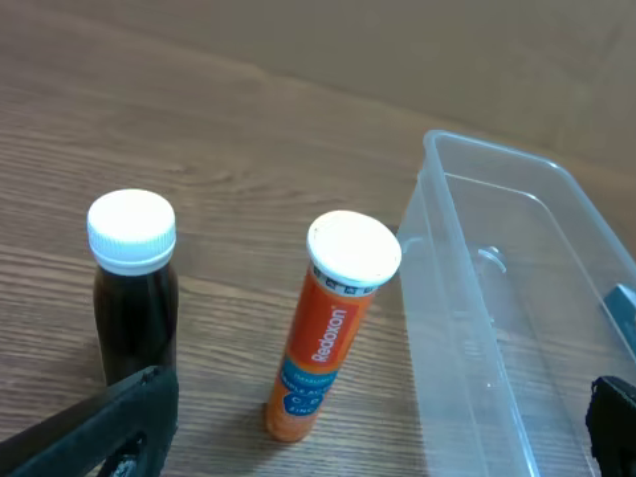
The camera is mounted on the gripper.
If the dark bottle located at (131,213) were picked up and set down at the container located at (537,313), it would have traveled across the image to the right.
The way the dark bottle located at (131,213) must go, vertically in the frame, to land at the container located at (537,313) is down.
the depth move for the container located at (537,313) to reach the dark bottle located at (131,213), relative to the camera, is closer
